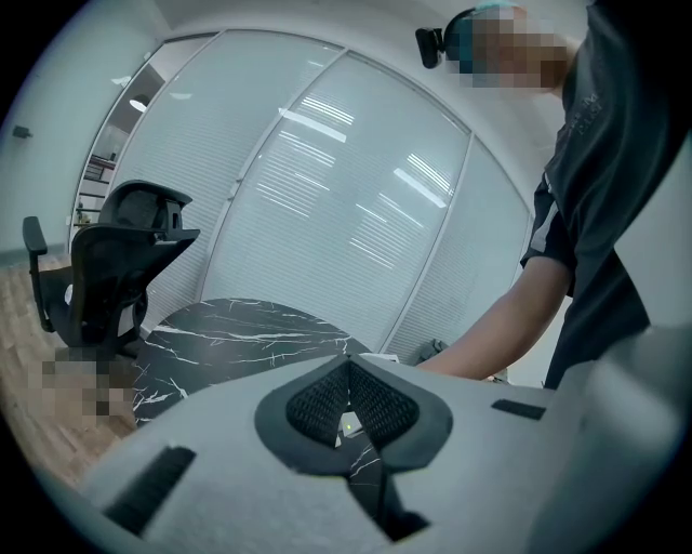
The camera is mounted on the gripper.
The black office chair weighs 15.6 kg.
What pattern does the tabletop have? It has a marble-like pattern of thin white veins on black.
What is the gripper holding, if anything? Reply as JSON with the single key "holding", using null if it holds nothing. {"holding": null}
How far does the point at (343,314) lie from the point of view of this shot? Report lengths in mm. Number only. 880
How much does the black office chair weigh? The black office chair weighs 15.6 kg.
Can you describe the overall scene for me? This is a fisheye view of an indoor room that looks like an office, with large glass panels and light reflections on them. A dark table and a black wheeled-style office chair stand on the left and in the middle, and a person in a dark short-sleeved top stands on the right with a blurred-out face. Part of the gripper fills the foreground.
